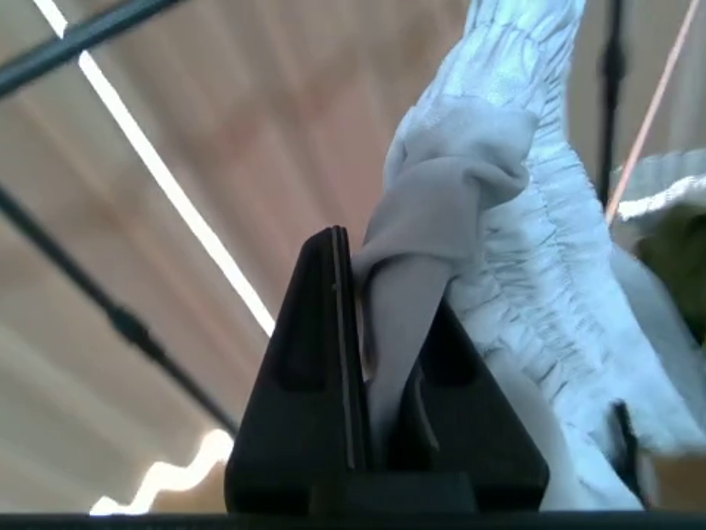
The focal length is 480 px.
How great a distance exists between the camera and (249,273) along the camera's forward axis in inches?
37.96

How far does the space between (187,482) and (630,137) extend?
144.5 centimetres

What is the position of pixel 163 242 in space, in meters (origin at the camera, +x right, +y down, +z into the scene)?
(-0.343, -0.042, 0.839)

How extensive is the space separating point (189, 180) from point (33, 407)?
0.61m

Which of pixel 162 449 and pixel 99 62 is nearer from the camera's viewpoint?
pixel 99 62

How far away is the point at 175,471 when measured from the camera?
125.0cm

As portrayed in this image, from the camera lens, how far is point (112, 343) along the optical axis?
91.5 centimetres

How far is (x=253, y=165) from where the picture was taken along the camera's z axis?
32.63 inches

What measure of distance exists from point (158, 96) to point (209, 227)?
9.75 inches

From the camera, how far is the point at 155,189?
767 mm

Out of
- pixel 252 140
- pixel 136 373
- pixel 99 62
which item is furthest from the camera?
pixel 136 373

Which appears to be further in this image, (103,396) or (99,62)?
(103,396)

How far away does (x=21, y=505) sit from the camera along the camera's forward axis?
1.08 metres

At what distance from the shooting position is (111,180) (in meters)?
0.73

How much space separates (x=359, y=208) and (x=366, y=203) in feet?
0.06

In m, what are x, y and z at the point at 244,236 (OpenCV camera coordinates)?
(-0.211, -0.057, 0.910)

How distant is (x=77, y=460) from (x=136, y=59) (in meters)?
0.94

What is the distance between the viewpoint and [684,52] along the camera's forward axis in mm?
1111

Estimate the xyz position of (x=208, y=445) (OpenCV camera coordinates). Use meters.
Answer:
(-0.391, 0.482, 1.252)

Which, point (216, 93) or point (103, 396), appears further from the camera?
point (103, 396)

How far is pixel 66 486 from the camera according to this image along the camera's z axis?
3.635 ft

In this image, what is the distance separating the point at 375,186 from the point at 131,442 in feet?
2.77

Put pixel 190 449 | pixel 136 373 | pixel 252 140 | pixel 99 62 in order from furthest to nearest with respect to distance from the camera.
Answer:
pixel 190 449 → pixel 136 373 → pixel 252 140 → pixel 99 62
